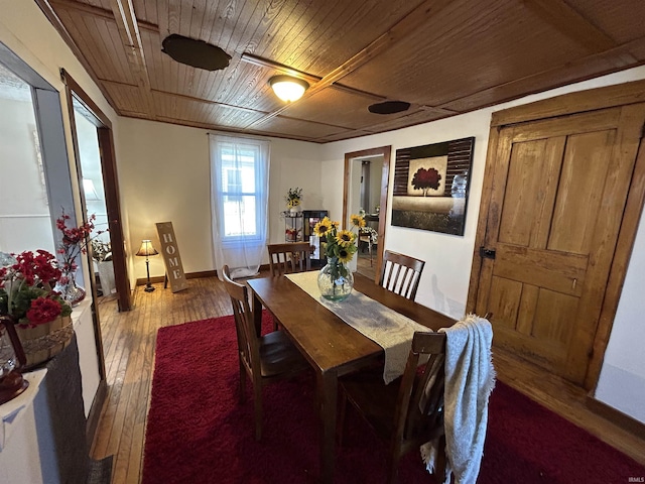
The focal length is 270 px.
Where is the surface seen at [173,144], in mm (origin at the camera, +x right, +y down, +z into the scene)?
(-2082, -1362, 3760)

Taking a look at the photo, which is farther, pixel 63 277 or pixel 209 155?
pixel 209 155

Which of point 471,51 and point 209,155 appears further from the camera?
point 209,155

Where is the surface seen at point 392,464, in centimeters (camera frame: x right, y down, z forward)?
(29, 93, 112)

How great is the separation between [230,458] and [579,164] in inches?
115

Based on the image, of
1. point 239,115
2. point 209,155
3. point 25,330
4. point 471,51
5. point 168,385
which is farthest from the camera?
point 209,155

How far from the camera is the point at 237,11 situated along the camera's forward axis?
4.25ft

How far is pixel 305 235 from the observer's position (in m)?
4.73

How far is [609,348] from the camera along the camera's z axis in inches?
71.1

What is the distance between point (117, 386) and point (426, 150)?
11.7ft

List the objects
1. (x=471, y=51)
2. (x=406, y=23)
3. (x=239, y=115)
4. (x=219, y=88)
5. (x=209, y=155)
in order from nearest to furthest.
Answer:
(x=406, y=23) < (x=471, y=51) < (x=219, y=88) < (x=239, y=115) < (x=209, y=155)

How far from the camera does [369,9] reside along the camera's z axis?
126 cm

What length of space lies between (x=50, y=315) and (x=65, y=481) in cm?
72

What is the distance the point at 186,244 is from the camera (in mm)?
4098

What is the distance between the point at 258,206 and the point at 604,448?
429 centimetres

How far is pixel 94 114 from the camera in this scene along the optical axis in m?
2.17

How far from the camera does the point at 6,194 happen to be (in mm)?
1762

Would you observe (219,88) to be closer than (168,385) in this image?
No

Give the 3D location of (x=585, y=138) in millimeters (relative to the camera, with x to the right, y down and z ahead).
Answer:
(1842, -725, 1883)

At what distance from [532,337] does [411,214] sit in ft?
5.45

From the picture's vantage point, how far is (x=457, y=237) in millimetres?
2785

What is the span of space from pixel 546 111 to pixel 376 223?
4.46 metres

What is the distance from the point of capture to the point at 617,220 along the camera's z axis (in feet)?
5.70
